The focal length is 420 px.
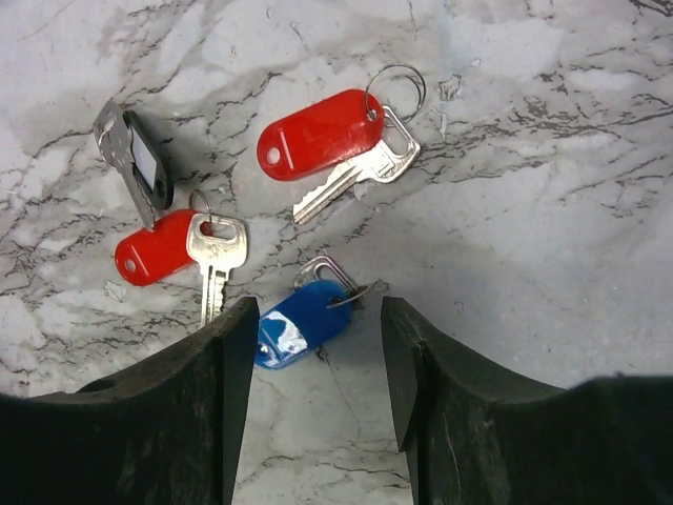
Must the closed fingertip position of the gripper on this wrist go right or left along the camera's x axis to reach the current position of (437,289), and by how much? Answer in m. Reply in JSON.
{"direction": "right", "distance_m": 0.042}

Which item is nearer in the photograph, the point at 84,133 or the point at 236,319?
the point at 236,319

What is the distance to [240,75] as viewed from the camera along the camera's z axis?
15.3 cm

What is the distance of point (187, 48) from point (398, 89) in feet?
0.271

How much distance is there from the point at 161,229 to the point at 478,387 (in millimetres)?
141

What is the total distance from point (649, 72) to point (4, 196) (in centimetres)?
26.0

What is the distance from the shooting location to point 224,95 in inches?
6.13

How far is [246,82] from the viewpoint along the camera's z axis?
152 mm

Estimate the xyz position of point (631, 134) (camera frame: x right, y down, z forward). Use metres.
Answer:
(0.089, -0.036, 0.124)

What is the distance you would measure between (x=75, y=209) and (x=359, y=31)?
144 millimetres

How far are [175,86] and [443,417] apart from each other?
15.3 centimetres

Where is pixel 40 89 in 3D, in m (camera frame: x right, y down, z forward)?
(-0.129, -0.071, 0.177)

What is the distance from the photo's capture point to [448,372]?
0.260 feet

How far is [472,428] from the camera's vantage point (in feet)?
0.180

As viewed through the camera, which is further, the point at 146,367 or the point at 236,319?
the point at 236,319

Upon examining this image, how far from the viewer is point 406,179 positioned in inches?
5.65

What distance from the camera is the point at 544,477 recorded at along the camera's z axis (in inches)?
1.67

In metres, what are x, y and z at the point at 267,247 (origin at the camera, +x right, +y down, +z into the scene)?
(-0.028, -0.003, 0.162)

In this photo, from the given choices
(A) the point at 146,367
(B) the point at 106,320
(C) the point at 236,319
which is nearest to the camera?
(A) the point at 146,367

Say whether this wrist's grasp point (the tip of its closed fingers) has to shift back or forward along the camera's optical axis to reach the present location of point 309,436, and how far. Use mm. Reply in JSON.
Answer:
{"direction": "forward", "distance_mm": 23}

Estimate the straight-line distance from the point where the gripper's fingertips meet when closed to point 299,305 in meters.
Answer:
0.011

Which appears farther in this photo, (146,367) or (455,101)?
(455,101)

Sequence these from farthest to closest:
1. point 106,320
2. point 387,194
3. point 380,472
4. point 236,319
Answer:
1. point 106,320
2. point 380,472
3. point 387,194
4. point 236,319

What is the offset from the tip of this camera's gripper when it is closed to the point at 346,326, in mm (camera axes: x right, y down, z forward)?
(10, 9, 9)

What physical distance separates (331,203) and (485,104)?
0.061 m

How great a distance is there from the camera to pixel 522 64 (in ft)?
0.421

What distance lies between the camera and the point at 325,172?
0.493ft
